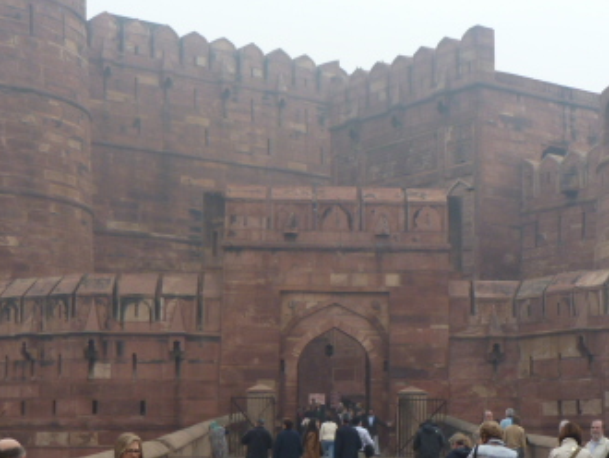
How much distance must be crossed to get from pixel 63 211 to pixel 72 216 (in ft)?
1.23

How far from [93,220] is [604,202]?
43.7ft

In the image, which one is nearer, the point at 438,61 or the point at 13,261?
the point at 13,261

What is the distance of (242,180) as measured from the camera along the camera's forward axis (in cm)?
3468

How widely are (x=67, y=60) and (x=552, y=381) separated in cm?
1451

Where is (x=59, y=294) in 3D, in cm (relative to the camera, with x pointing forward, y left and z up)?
(2339, 483, -130)

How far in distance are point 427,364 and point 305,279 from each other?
293 cm

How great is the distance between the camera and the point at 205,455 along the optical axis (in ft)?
62.2

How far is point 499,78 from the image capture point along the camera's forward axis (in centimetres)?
3243

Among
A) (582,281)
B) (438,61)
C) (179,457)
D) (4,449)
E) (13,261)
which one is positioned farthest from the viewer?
(438,61)

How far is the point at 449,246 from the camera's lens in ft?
77.0

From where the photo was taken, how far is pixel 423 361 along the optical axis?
22889 millimetres

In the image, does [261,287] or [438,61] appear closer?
[261,287]

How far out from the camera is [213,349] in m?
22.9

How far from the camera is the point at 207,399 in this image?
22691 mm

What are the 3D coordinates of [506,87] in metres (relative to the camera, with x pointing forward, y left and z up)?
(32.41, -5.58, 3.89)

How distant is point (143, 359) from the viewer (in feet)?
74.5

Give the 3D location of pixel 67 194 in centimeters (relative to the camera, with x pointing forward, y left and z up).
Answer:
(2876, 574, 82)

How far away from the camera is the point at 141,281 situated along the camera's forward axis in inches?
909

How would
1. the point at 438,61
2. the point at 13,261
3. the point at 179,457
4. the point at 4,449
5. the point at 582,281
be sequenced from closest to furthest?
1. the point at 4,449
2. the point at 179,457
3. the point at 582,281
4. the point at 13,261
5. the point at 438,61

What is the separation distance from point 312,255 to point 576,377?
5.66 meters

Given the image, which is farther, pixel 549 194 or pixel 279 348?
pixel 549 194

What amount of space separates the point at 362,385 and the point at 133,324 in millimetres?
6540
